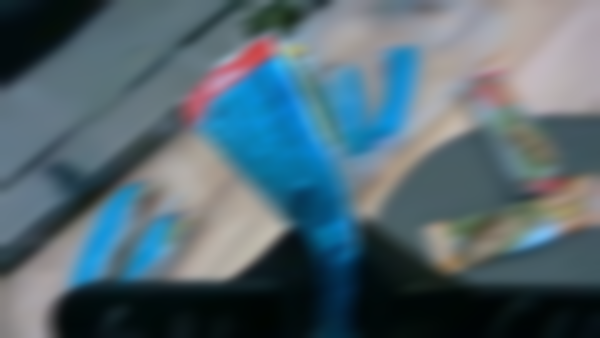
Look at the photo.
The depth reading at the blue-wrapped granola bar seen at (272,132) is 8 cm.
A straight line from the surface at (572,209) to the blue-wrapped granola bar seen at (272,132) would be 28 cm long.
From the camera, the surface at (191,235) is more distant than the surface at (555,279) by 8 cm.
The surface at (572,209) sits 24 cm from the camera.
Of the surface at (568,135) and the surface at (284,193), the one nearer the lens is the surface at (284,193).
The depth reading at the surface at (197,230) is 31 cm.
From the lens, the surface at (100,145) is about 37 cm away.
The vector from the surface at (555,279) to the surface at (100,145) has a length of 48 cm.
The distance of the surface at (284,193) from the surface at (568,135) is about 33 cm.
